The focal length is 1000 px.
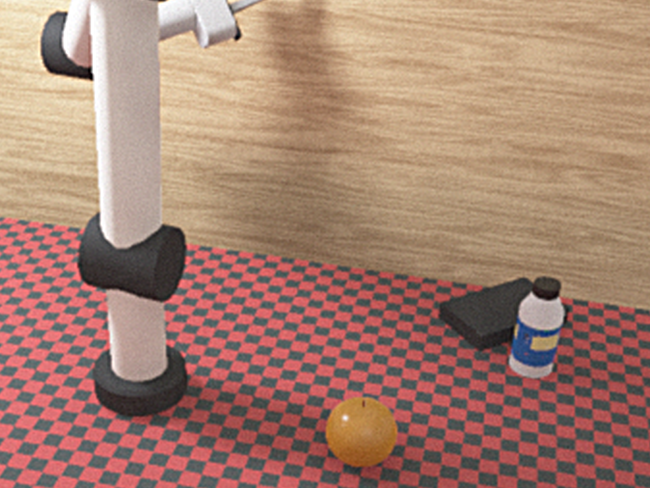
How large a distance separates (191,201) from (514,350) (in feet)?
2.043

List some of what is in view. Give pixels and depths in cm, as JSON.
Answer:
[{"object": "box", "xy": [488, 313], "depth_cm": 121.5}, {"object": "bottle", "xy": [539, 328], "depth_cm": 111.3}]

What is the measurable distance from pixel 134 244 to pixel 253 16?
0.547 m

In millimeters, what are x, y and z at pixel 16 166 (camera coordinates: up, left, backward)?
(124, 497, -1596)

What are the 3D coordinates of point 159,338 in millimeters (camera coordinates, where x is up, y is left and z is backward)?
(-99, 174, -1032)

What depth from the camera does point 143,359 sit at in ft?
3.383

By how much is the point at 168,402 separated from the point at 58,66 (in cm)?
44.3

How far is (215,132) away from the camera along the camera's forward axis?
59.03 inches

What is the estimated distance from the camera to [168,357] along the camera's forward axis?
1.082m

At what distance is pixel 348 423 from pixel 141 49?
40.0 cm

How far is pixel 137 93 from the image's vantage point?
0.897 meters

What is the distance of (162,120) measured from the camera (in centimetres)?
150.6

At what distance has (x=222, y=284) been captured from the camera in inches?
50.54

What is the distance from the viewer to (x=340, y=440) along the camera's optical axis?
967mm

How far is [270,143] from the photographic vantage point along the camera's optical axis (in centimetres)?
149.1
